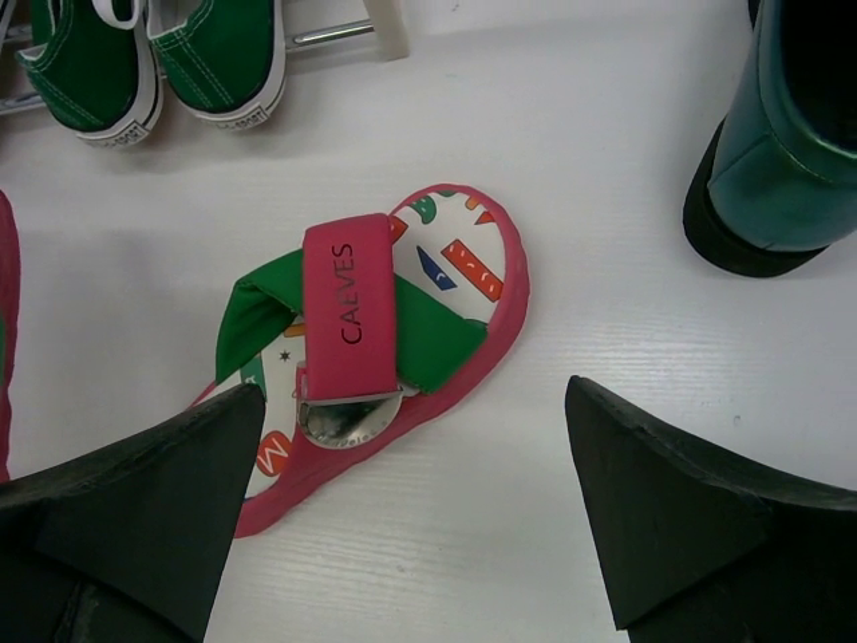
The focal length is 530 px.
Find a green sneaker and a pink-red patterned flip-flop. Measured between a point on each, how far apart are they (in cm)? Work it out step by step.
Green sneaker: at (221, 50), depth ≈ 28.6 cm
Pink-red patterned flip-flop: at (364, 331), depth ≈ 24.6 cm
Gap across the image ≈ 17.5 cm
Depth gap = 28.6 - 24.6 = 4.0 cm
Straight-line distance = √(gap across the image² + depth gap²) = √(17.5² + 4.0²) = 18.0 cm
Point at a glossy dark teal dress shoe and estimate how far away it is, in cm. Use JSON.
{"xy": [771, 197], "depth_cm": 23.3}
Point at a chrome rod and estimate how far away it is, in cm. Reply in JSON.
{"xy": [323, 36], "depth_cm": 34.5}
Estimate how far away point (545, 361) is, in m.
0.31
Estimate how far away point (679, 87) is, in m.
0.32
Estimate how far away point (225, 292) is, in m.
0.35
